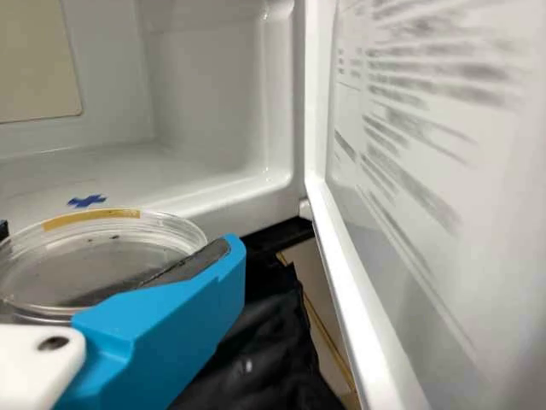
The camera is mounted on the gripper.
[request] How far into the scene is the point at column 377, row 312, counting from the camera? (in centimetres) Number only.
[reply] 14
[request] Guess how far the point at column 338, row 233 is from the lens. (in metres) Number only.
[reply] 0.19
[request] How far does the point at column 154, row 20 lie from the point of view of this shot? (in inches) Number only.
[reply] 17
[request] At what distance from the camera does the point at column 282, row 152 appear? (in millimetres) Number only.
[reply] 302
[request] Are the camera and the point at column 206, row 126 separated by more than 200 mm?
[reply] Yes
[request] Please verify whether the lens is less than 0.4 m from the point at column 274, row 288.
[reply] Yes
